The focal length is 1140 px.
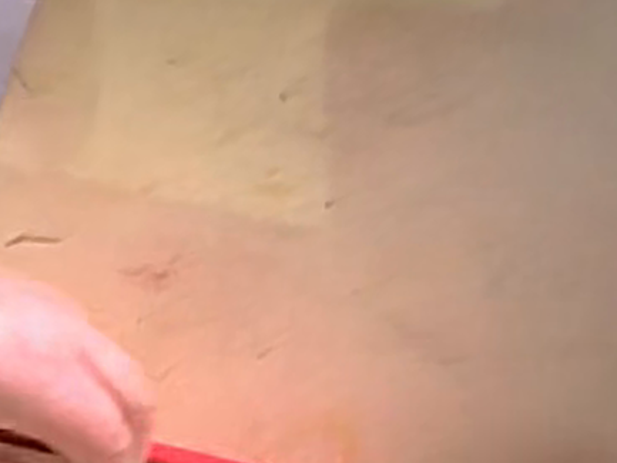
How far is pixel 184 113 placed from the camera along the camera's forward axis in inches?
25.52

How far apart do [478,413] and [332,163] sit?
0.527 ft

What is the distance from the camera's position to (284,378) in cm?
60.5

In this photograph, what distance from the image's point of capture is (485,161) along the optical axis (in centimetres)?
64.7

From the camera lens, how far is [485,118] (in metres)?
0.65

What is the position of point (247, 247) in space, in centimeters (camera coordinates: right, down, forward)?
(-3.4, 0.9, 62.8)

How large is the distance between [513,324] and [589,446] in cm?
7.5

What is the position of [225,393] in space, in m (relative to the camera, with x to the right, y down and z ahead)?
(-0.044, 0.086, 0.603)

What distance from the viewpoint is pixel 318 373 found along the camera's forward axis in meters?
0.60

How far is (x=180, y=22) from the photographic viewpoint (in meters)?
0.66

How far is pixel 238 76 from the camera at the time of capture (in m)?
0.65

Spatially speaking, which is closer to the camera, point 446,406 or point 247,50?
point 446,406

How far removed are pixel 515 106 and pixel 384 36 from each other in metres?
0.09

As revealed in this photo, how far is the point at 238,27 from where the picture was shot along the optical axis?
0.66 m

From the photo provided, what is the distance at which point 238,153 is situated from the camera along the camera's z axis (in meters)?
0.64

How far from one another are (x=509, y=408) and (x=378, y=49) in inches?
8.53

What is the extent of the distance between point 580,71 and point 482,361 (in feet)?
0.61

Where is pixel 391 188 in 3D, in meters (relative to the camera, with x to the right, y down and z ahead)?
(0.046, -0.024, 0.638)

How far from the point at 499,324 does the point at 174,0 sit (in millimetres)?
263

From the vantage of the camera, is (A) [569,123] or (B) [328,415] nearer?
(B) [328,415]

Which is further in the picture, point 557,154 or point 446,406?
point 557,154
